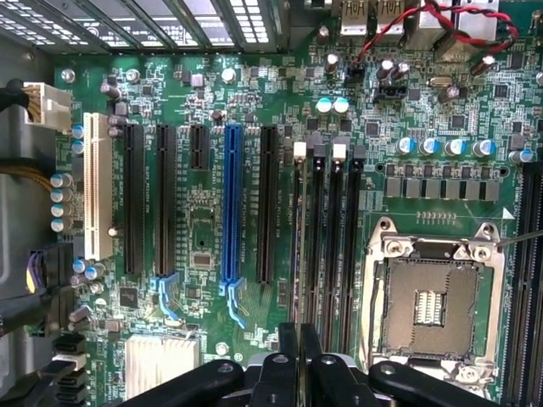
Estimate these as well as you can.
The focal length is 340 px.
The z-distance from the camera to the ram seen at column 298, row 245 is 19.7 cm.
Of the surface at column 58, row 335 and the white latch seen at column 299, row 150, the one nearer the lens is the white latch seen at column 299, row 150.
From where the picture was taken, the CPU socket seen at column 433, row 297 is about 19.2 cm away.
The 3D distance between the white latch seen at column 299, row 150 and the ram seen at column 298, row 245 comes to 5.6 cm.
The surface at column 94, row 107 lies at a distance from the CPU socket seen at column 433, row 297 of about 23.3 cm.
As for the surface at column 340, row 155 and the surface at column 146, row 329, the farther away is the surface at column 146, row 329.
The camera sees the surface at column 94, row 107 at a depth of 20.4 cm.
